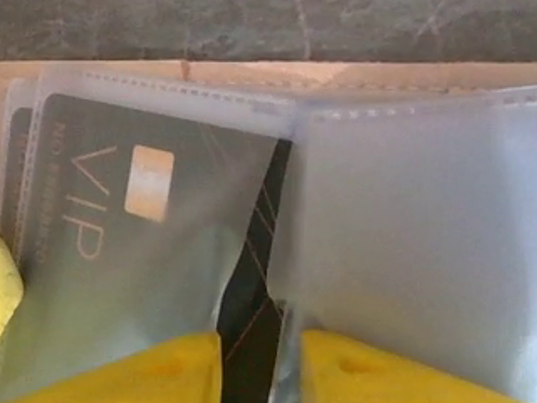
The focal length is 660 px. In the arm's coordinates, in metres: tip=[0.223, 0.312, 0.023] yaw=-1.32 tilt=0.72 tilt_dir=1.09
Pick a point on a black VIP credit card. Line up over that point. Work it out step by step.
Black VIP credit card: pixel (146, 225)
Where the gripper would land: (262, 362)
Gap right in the picture ≈ -0.021 m
Gap up in the picture ≈ 0.018 m
Picture right, in the arm's axes = (cos(yaw), sin(yaw)) = (cos(-1.32), sin(-1.32)) = (0.248, -0.969)
Picture up, in the arm's axes = (-sin(yaw), cos(yaw)) = (0.969, 0.248)
Move = gap right * picture right + gap up * picture up = -0.021 * (0.248, -0.969) + 0.018 * (0.969, 0.248) = (0.012, 0.025) m
New position = tip + move = (0.223, 0.312) + (0.012, 0.025) = (0.235, 0.337) m
Length of the move = sqrt(0.012^2 + 0.025^2) = 0.028 m
Lined up already (within 0.02 m)? 0.028 >= 0.02, so no
